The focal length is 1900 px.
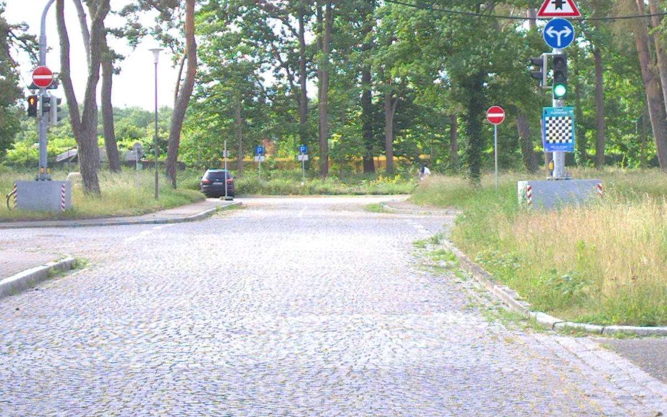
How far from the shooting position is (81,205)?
53.0 m

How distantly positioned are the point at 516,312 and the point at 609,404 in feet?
26.5

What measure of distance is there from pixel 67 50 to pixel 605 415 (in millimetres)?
47933

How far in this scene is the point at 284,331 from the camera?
16.7 metres

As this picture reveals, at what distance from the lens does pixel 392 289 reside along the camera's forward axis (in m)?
22.8

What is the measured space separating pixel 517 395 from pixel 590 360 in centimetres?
303

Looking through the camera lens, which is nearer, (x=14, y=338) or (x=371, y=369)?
(x=371, y=369)

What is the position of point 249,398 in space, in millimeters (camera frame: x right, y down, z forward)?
(-532, 1198, 12071)

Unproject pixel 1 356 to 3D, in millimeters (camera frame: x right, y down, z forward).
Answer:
(-2640, 1174, 15117)

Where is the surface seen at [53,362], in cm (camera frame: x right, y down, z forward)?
(-213, 116, 1448)

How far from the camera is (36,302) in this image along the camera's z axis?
21.9 m

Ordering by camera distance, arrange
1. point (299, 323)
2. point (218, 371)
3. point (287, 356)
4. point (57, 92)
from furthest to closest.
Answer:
point (57, 92) → point (299, 323) → point (287, 356) → point (218, 371)

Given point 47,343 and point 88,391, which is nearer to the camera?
point 88,391

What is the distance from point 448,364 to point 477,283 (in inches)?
453

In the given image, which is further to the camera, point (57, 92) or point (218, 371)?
point (57, 92)

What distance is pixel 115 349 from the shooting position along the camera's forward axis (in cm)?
1545

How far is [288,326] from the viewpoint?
680 inches

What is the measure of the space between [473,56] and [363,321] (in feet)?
155

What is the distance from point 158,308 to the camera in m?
19.9

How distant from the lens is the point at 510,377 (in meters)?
13.4

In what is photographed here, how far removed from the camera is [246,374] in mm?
13497

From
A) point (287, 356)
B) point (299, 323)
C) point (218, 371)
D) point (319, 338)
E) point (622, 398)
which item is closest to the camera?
point (622, 398)

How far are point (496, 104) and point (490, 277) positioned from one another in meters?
41.3
